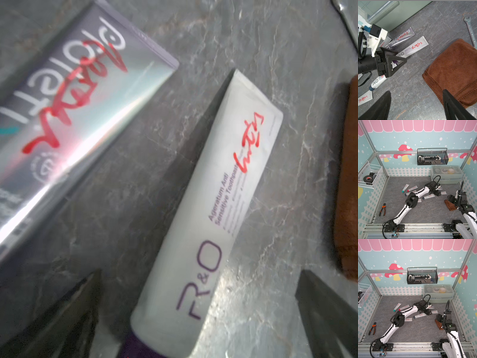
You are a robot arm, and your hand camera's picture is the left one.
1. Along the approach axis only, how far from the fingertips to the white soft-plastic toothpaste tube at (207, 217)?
1.8 centimetres
